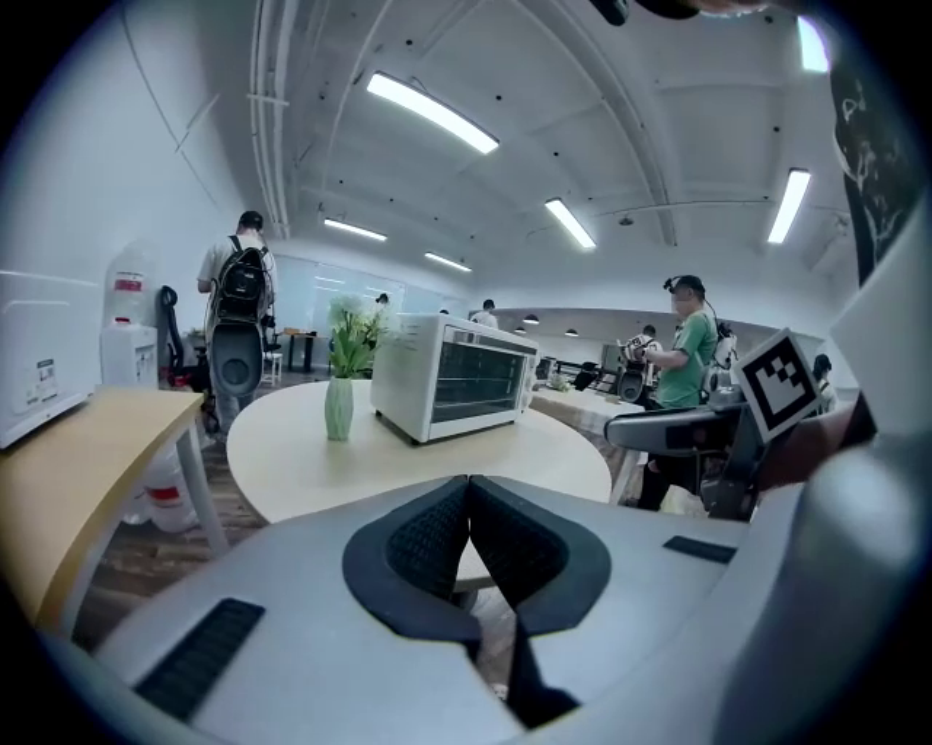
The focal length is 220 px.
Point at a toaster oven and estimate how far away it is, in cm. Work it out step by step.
Pixel: (453, 374)
Edge pixels: (439, 440), (465, 320)
Apparent size = √((465 − 439)² + (440 − 320)²) = 123 px
Real size ≈ 26.2 cm
Depth = focal length × real size / apparent size = 220 × 26.2 / 123 = 46.9 cm
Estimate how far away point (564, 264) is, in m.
4.713
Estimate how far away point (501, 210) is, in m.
3.960
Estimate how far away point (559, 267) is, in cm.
477.6
